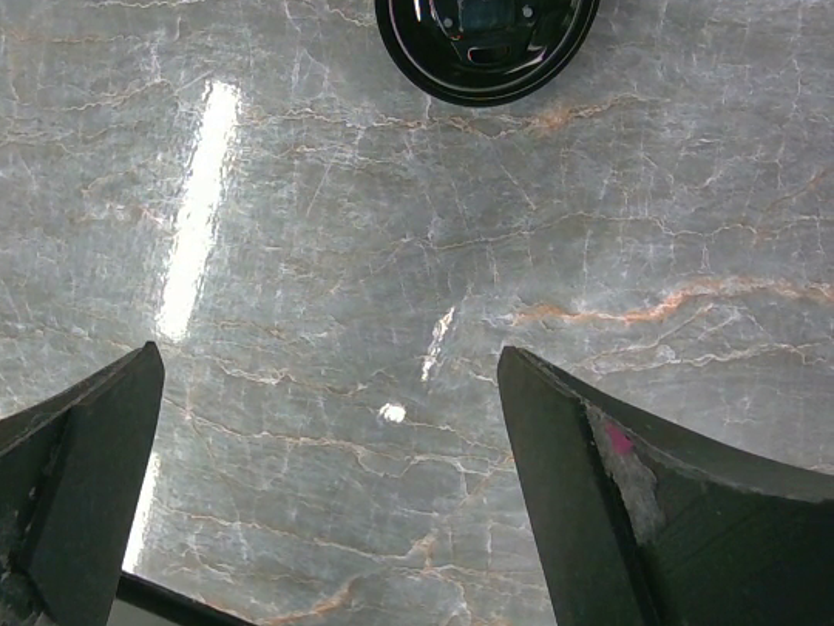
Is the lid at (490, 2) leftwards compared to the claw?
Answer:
no
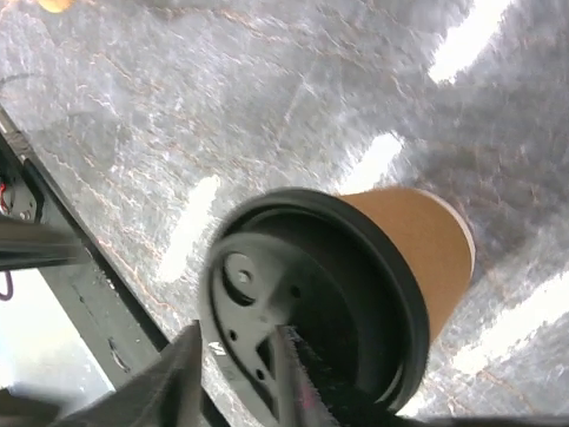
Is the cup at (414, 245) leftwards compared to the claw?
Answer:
no
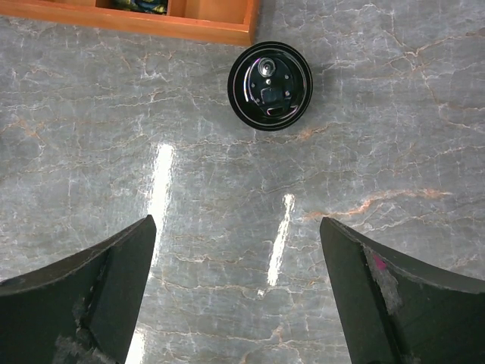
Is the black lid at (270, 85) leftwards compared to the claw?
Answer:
no
